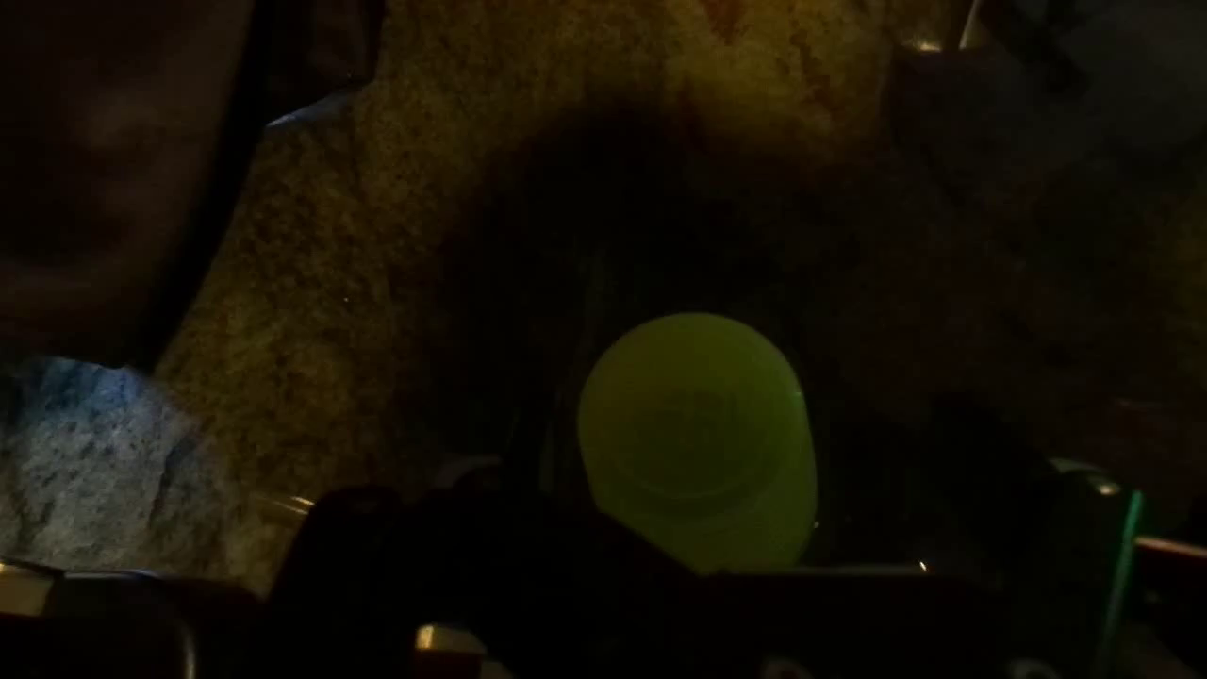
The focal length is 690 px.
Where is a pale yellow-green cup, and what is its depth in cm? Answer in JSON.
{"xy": [693, 418], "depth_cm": 17.2}
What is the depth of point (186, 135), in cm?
31.0
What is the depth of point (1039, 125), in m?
0.287
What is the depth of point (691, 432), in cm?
17.1
